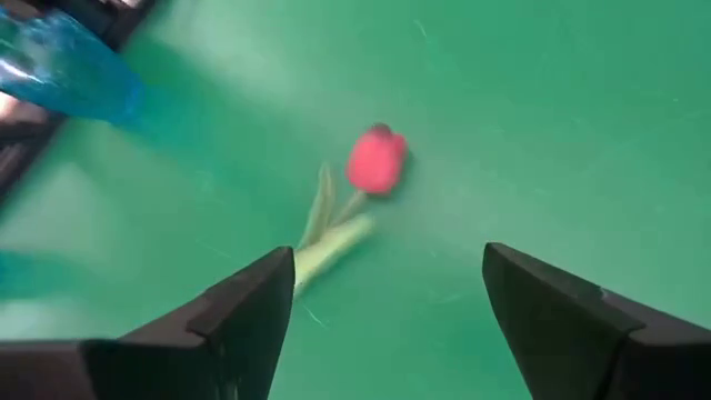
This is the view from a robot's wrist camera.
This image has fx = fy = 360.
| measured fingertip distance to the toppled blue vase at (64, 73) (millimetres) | 334 |
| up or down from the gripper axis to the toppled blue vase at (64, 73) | up |
